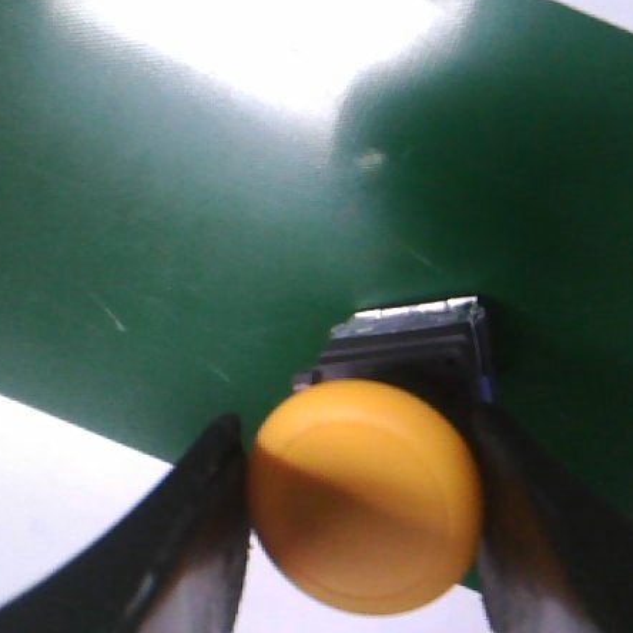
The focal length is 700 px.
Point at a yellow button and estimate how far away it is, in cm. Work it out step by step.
Position in the image: (365, 489)
Opposite edges: (248, 496), (481, 496)
Size in pixels = 481 - 248 = 233 px
True size ≈ 3.3 cm
Depth = focal length * true size / size in pixels = 700 * 3.3 / 233 = 9.9 cm
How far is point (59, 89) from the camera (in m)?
0.18
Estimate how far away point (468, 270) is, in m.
0.18
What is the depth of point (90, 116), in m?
0.18
